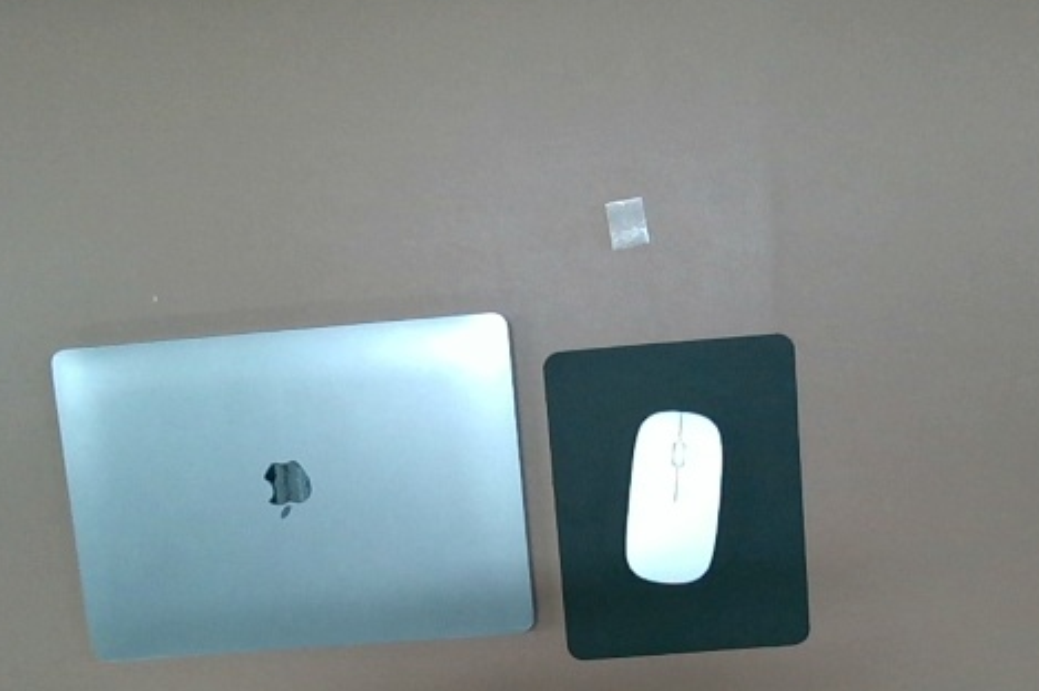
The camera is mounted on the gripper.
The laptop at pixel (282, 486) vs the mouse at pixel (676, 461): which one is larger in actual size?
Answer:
The laptop
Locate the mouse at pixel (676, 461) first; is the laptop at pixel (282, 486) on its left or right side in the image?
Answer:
Left
